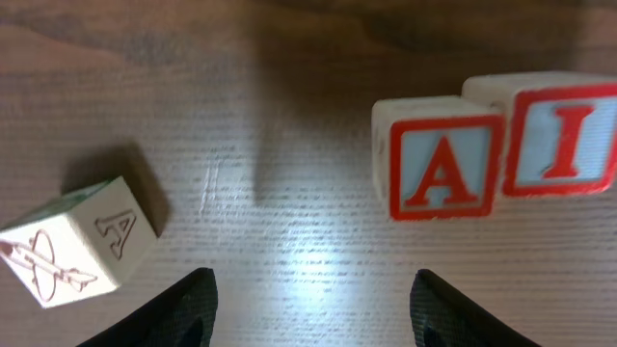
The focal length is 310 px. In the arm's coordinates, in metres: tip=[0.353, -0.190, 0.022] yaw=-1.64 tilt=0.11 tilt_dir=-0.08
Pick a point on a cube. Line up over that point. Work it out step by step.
Cube: at (75, 246)
Where the gripper would land: (308, 230)
Error right in the picture ≈ -0.071 m
Error up in the picture ≈ 0.011 m, after correcting for the viewing angle (in raw pixels, the point is below the landing spot)
Picture right, in the arm's axes = (cos(yaw), sin(yaw)) = (cos(-1.64), sin(-1.64)) = (-0.069, -0.998)
Picture up, in the arm's axes = (-sin(yaw), cos(yaw)) = (0.998, -0.069)
Move = error right × picture right + error up × picture up = -0.071 × (-0.069, -0.998) + 0.011 × (0.998, -0.069) = (0.016, 0.070) m
Target = tip + move = (0.353, -0.190) + (0.016, 0.070) = (0.369, -0.120) m
Distance to move = √(0.016² + 0.070²) = 0.072 m
Lined up to begin with (within 0.02 m)? 0.072 ≥ 0.02, so no
